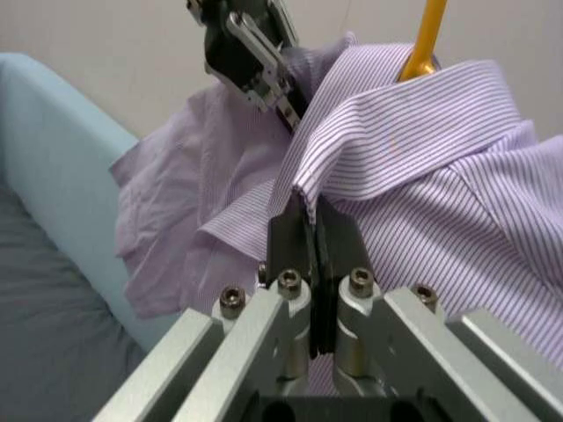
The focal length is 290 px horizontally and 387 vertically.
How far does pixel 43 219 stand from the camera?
107.5 centimetres

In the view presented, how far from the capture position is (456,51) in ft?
1.70

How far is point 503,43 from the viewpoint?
0.49 m
